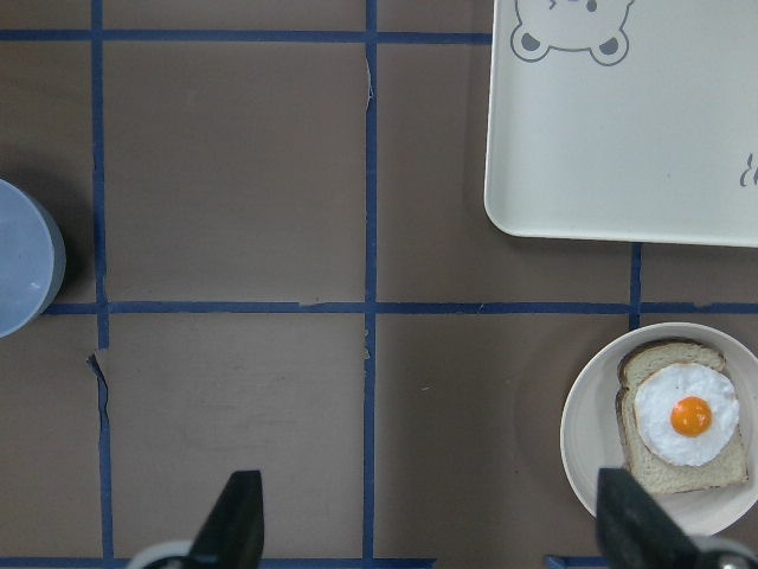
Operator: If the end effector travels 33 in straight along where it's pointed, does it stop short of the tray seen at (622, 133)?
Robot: No
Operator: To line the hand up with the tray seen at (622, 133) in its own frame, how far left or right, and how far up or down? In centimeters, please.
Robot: 20 cm right / 16 cm up
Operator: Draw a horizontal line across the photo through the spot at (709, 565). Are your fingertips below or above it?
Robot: Above
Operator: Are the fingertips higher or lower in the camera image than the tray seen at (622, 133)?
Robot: Lower
